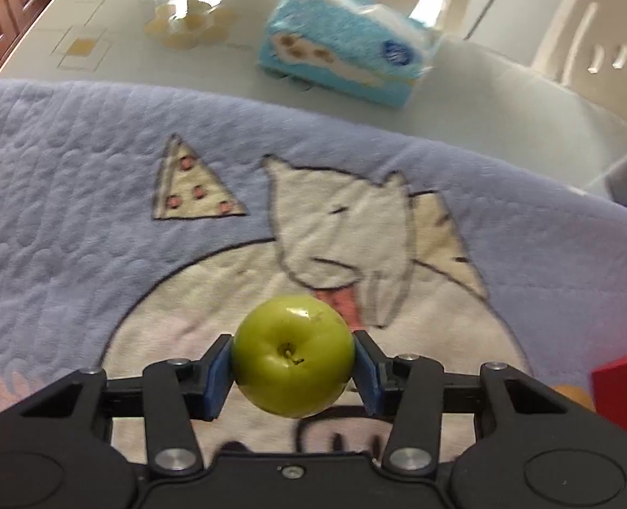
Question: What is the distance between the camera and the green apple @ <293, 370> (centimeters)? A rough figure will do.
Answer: 12 cm

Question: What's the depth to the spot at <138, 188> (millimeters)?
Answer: 217 mm

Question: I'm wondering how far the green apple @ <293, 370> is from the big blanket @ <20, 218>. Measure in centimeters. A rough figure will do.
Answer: 19 cm

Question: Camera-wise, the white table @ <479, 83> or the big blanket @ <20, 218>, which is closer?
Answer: The big blanket

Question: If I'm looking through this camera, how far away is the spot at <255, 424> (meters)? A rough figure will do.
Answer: 0.19 m

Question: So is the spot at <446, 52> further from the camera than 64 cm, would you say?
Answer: No

